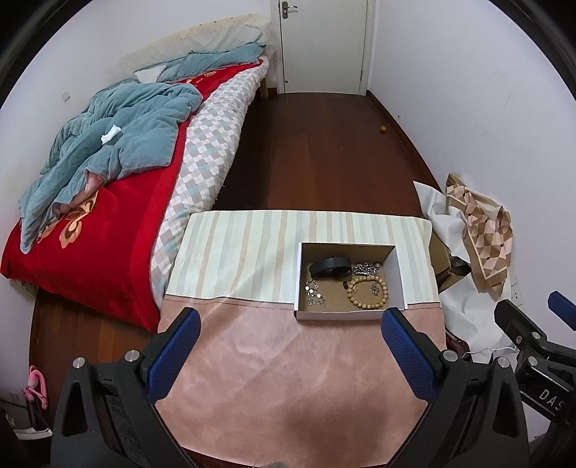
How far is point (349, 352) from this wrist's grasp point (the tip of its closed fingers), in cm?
28.2

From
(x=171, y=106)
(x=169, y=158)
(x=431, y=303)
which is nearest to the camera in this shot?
(x=431, y=303)

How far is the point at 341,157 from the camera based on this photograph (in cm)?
130.6

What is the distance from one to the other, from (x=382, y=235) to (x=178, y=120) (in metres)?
0.74

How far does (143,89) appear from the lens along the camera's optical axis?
25.66 inches

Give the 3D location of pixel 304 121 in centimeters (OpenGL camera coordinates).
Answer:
(11.9, 97.2, -156.0)

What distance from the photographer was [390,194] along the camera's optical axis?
1.14 meters

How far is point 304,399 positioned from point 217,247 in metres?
0.35

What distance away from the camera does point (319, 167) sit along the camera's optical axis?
1.26 metres

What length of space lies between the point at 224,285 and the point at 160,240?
0.603ft

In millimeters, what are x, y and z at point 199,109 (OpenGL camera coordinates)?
(-388, 580, -761)

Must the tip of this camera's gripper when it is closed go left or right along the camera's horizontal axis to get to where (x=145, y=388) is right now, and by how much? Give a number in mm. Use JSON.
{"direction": "left", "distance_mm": 52}

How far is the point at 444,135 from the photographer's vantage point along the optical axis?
0.89 meters

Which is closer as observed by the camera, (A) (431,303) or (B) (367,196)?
(A) (431,303)

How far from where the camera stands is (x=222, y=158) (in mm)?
637

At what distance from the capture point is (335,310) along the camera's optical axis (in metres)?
0.38

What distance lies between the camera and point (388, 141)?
4.653 feet

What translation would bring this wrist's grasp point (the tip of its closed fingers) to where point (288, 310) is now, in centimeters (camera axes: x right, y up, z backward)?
(-0.3, -8.6, -25.7)

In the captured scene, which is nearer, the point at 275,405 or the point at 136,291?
the point at 275,405

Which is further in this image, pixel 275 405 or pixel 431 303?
pixel 431 303

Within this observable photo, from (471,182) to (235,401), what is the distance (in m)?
1.21

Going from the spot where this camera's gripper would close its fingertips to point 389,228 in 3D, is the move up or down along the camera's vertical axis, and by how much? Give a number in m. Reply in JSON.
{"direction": "up", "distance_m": 0.072}

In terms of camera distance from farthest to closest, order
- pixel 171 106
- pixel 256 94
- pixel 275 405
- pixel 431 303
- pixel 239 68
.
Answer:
1. pixel 256 94
2. pixel 239 68
3. pixel 171 106
4. pixel 431 303
5. pixel 275 405

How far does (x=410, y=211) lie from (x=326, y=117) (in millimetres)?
1074

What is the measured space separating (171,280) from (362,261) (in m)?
0.40

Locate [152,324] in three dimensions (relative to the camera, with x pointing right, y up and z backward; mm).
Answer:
(-365, -213, -476)

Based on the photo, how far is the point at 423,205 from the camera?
849mm
